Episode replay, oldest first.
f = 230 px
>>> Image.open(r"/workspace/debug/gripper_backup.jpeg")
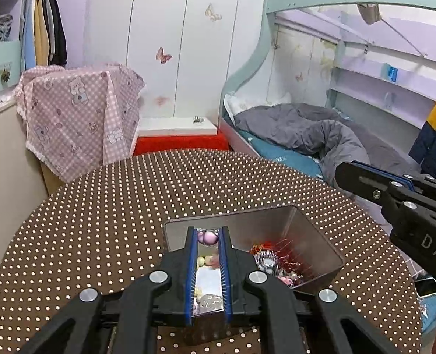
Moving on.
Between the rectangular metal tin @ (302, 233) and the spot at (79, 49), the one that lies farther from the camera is the spot at (79, 49).
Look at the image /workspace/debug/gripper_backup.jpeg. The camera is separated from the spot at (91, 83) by 0.818 meters.
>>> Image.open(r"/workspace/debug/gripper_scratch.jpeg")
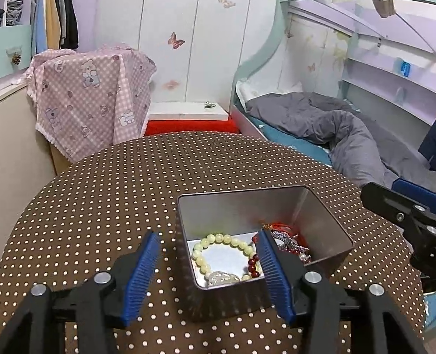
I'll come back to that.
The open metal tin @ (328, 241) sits 0.199 meters from the camera.
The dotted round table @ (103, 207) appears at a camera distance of 0.257 meters.
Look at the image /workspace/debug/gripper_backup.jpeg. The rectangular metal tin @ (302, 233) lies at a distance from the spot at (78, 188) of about 0.327 meters.
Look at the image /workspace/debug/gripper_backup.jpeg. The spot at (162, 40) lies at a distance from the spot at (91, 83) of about 0.841 meters.
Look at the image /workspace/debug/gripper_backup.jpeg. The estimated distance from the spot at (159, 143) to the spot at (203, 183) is 1.162 meters.
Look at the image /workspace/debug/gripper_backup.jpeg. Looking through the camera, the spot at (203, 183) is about 0.371 meters away.
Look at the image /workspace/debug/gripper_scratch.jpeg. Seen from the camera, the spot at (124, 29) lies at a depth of 1.272 meters.
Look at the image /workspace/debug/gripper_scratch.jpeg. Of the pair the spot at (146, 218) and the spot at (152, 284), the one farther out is the spot at (146, 218).
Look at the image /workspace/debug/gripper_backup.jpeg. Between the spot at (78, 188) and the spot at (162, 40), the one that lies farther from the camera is the spot at (162, 40).
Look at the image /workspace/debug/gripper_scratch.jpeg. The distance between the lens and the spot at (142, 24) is 1.287 meters.
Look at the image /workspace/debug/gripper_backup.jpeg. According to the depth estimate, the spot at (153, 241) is 0.253 meters from the camera.
